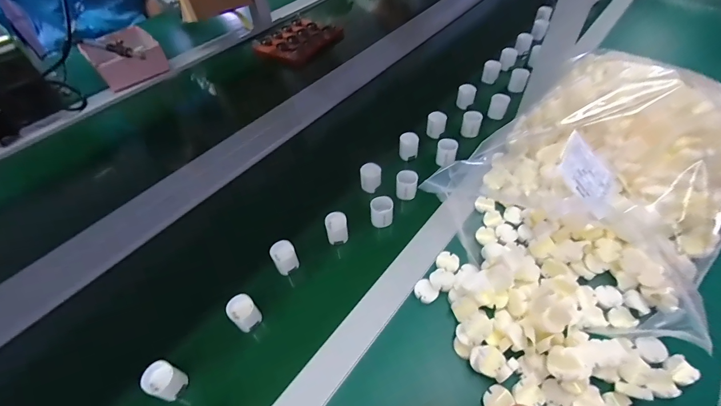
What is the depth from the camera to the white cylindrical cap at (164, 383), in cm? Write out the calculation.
Edge pixels: (145, 369), (180, 392)
Actual size across the view: about 4.4 cm
Apparent size = sqrt((180 - 145)^2 + (392 - 369)^2) = 42 px
Focal length: about 340 px
Depth = focal length * actual size / apparent size = 340 * 4.4 / 42 = 35.6 cm
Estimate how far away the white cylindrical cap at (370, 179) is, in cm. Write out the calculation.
Edge pixels: (370, 162), (370, 193)
Actual size across the view: about 4.8 cm
Apparent size = 193 - 162 = 31 px
Depth = focal length * actual size / apparent size = 340 * 4.8 / 31 = 52.6 cm
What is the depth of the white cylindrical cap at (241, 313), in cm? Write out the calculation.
Edge pixels: (232, 297), (255, 326)
Actual size across the view: about 4.3 cm
Apparent size = sqrt((255 - 232)^2 + (326 - 297)^2) = 37 px
Depth = focal length * actual size / apparent size = 340 * 4.3 / 37 = 39.5 cm
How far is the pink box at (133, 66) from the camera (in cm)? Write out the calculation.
Edge pixels: (95, 70), (159, 44)
Actual size across the view: about 16.0 cm
Apparent size = sqrt((159 - 95)^2 + (70 - 44)^2) = 69 px
Depth = focal length * actual size / apparent size = 340 * 16.0 / 69 = 78.8 cm
